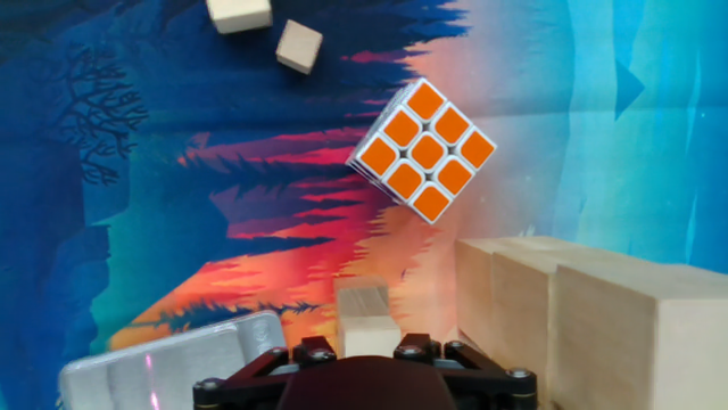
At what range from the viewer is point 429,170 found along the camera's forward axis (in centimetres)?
26.8

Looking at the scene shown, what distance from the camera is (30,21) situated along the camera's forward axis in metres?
0.28

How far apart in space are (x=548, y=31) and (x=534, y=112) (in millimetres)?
51

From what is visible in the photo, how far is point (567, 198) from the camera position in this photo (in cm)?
34.2

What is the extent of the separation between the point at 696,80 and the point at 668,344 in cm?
26.2

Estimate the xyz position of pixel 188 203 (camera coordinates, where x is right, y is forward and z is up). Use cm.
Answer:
(-10.7, 30.5, 0.5)

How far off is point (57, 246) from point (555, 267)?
270 mm

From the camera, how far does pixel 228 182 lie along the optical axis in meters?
0.31

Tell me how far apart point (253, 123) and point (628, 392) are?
0.767ft

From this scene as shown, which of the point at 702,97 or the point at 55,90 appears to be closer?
the point at 55,90

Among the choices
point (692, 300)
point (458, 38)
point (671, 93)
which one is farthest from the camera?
point (671, 93)

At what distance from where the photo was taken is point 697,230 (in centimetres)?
35.9

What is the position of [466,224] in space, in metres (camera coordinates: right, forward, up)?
(0.064, 0.333, -0.008)

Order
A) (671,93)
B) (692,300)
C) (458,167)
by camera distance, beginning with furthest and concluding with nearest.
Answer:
1. (671,93)
2. (458,167)
3. (692,300)

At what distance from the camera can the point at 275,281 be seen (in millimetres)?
318

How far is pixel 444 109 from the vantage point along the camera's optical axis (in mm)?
266

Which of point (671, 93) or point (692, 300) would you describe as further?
point (671, 93)

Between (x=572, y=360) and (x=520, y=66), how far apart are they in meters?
0.20

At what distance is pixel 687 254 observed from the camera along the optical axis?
0.36 meters

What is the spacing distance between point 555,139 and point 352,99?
13.6 centimetres

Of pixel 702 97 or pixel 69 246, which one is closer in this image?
pixel 69 246

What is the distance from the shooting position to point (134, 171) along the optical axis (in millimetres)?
298

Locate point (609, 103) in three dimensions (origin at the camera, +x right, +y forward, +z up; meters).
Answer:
(0.158, 0.339, 0.072)
